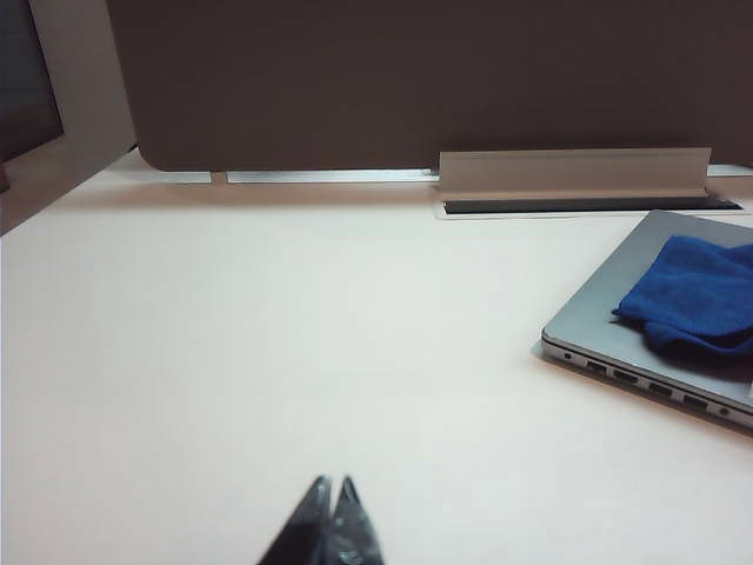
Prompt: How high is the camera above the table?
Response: 237 mm

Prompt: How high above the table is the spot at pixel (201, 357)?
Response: 0 mm

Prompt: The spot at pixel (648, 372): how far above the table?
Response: 19 mm

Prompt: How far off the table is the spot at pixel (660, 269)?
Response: 36 mm

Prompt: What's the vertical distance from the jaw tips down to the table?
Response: 160 mm

